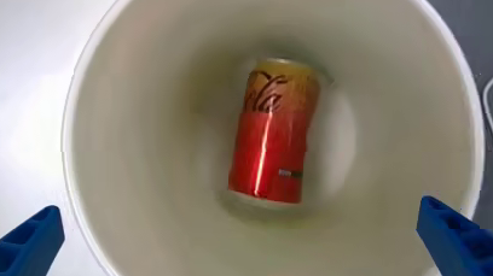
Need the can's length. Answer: 11.3 cm
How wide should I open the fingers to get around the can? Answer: 5.7 cm
